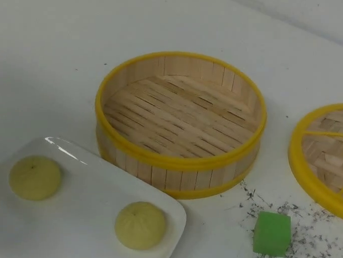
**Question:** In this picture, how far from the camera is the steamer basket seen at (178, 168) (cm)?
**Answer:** 52.3 cm from the camera.

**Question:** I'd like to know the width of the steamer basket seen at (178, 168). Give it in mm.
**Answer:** Around 226 mm, I'd say.

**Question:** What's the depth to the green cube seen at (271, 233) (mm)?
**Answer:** 498 mm, roughly.

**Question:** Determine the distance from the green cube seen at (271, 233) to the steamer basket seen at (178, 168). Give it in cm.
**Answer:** About 12.7 cm.

